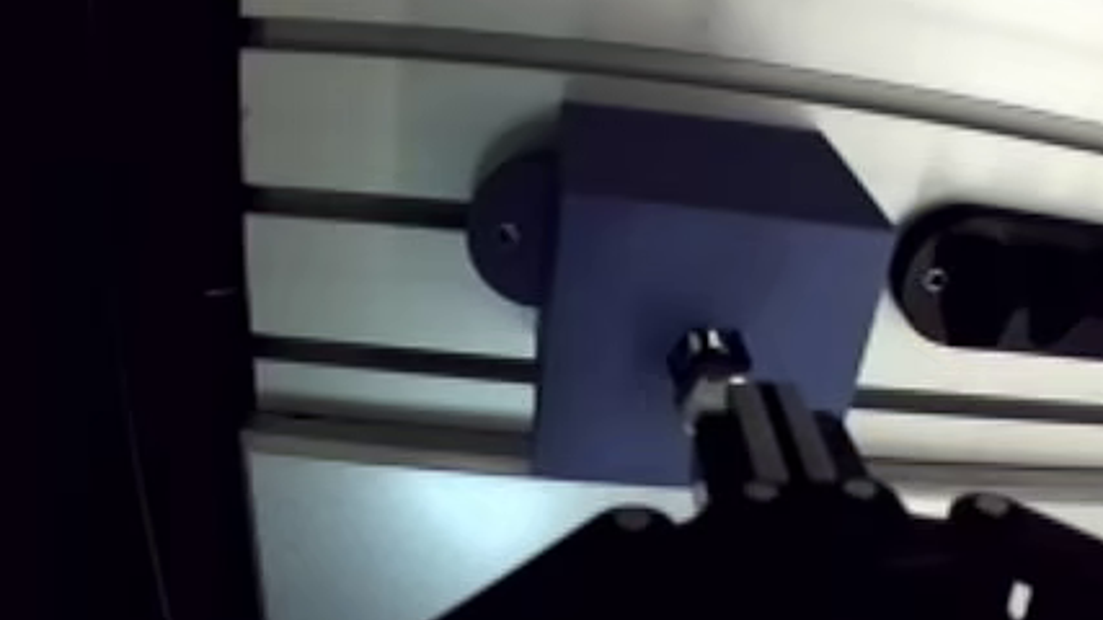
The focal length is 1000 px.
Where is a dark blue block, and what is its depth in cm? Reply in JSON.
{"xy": [724, 228], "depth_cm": 21.1}
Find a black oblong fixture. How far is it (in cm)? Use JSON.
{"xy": [1013, 282], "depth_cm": 26.7}
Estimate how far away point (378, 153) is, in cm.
27.2
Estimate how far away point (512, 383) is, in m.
0.311
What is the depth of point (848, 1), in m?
0.254
